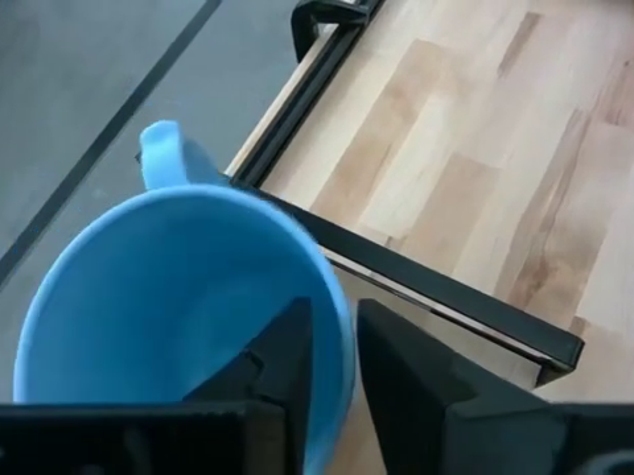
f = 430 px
Between the spot at pixel (x=377, y=372) and the spot at pixel (x=128, y=442), the object deeper in the scene is the spot at pixel (x=377, y=372).
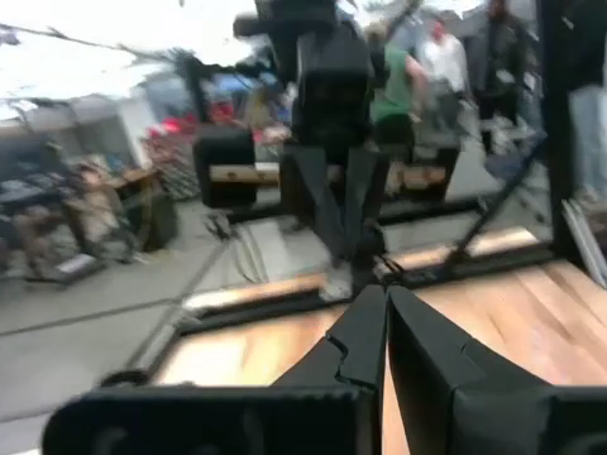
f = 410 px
Between the spot at pixel (x=402, y=124) and the spot at pixel (x=12, y=302), the object deeper in the scene is the spot at pixel (x=12, y=302).
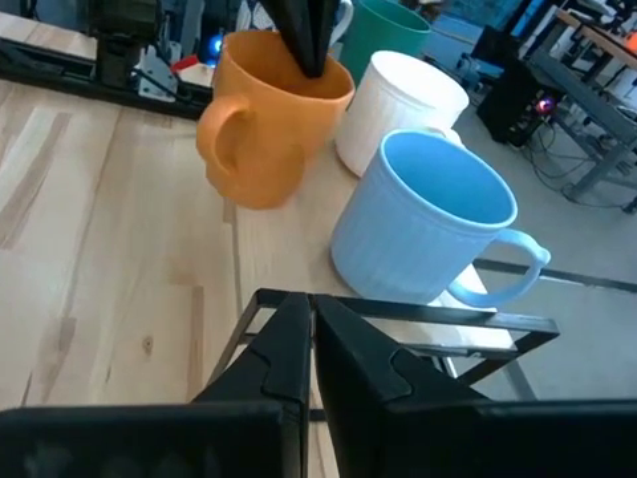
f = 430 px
Between the spot at pixel (x=446, y=198) and the spot at pixel (x=268, y=383), the object deeper in the scene is the spot at pixel (x=446, y=198).
